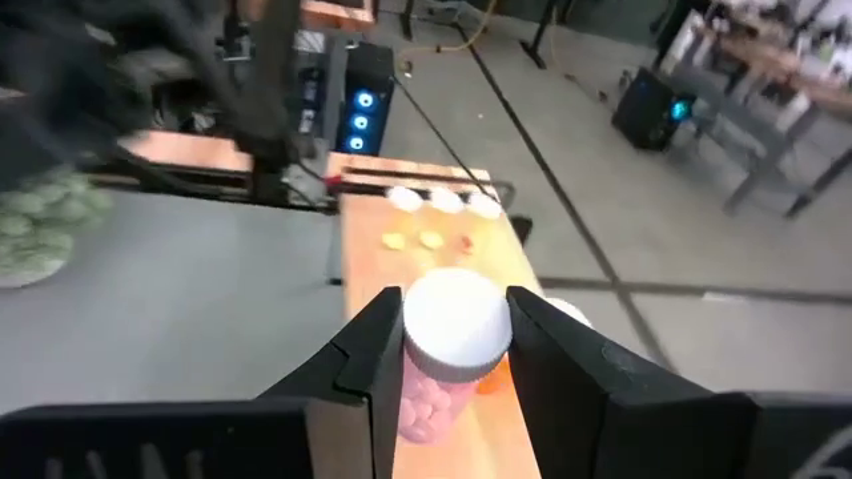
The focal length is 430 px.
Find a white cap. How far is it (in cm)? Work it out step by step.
Position in the image: (457, 319)
Edges: (452, 267), (462, 383)
Apparent size = √((462 - 452)² + (383 - 267)²) = 116 px
True size ≈ 2.7 cm
Distance from the camera = focal length · true size / apparent size = 430 · 2.7 / 116 = 10.0 cm
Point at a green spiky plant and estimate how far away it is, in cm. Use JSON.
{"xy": [57, 204], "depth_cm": 42.4}
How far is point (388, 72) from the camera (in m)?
1.937
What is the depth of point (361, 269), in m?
0.407
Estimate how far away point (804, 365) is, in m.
1.800
